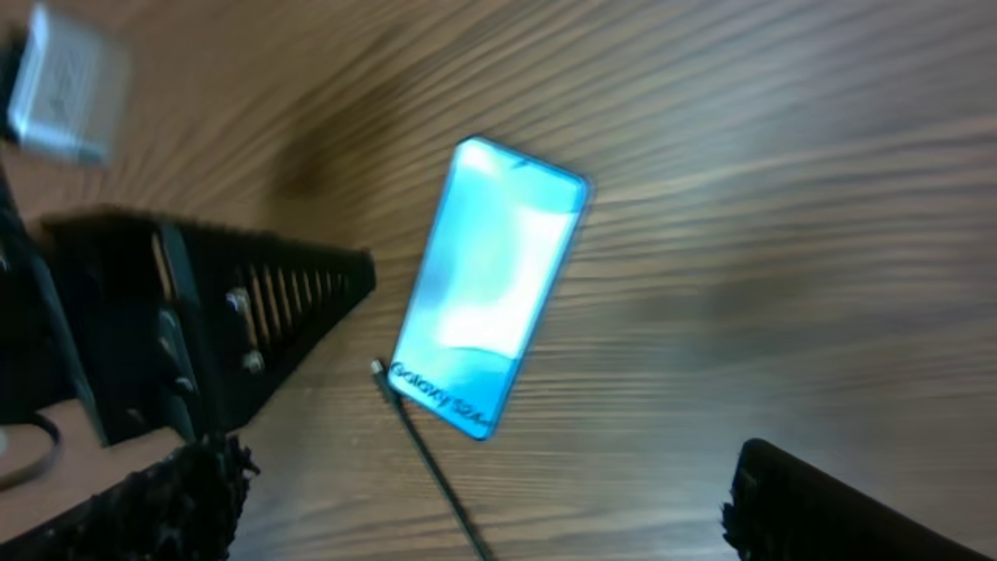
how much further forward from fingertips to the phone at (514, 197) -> 7.0 inches
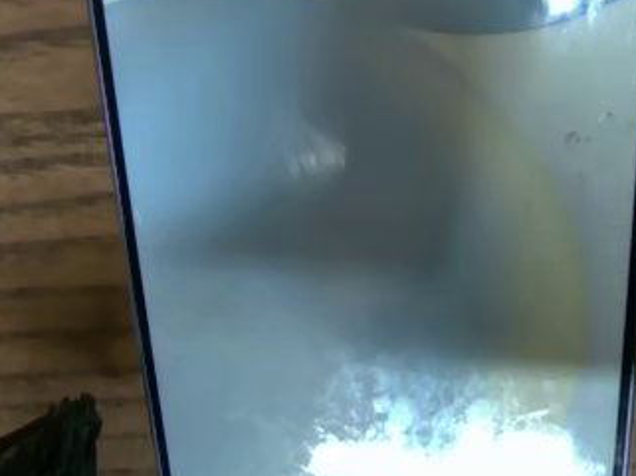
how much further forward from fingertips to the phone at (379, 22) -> 0.8 inches
